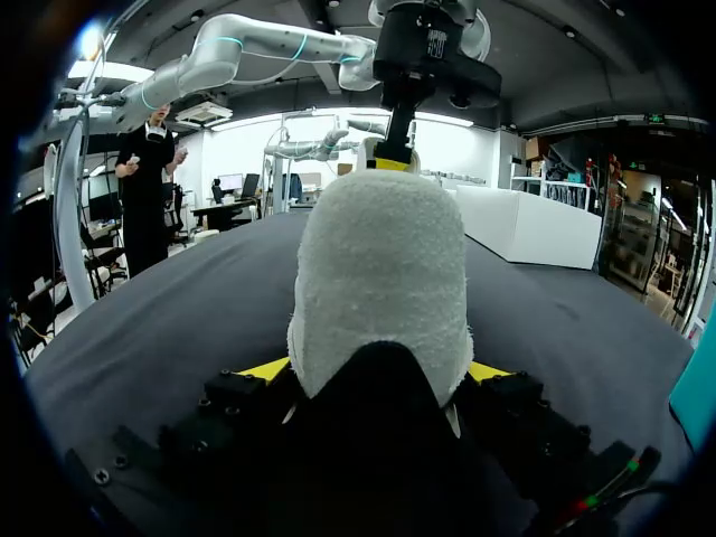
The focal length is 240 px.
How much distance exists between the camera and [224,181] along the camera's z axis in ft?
13.966

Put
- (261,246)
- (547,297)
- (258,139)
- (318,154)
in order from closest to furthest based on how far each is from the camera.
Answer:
1. (547,297)
2. (261,246)
3. (318,154)
4. (258,139)

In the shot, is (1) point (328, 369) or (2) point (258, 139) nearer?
(1) point (328, 369)

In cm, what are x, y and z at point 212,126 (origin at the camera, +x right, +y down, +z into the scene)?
(-384.3, -350.2, 371.4)

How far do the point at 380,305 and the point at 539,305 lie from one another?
27.6 centimetres

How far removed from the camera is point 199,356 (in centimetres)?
13.4

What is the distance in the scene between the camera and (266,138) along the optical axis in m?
4.094

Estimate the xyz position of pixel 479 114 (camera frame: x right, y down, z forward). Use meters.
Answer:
(2.173, -3.338, 3.693)

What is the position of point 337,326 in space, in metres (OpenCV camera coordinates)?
(-0.011, 0.014, 0.065)

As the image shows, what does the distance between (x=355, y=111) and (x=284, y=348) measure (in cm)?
499.1

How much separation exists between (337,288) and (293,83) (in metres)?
5.529

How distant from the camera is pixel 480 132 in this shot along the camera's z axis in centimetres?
386.6

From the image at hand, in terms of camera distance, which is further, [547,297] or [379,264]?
[547,297]

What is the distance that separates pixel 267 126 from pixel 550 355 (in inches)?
222.69

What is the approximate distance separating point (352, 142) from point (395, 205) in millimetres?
2510

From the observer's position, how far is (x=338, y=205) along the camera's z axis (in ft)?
0.197

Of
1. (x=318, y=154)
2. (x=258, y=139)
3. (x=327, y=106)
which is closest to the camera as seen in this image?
(x=318, y=154)

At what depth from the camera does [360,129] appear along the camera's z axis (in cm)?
136.3

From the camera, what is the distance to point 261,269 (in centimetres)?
30.3

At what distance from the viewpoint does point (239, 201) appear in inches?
69.14

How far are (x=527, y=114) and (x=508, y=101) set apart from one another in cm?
74.5

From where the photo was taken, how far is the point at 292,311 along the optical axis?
0.688 ft

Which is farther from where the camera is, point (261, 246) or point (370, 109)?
point (370, 109)
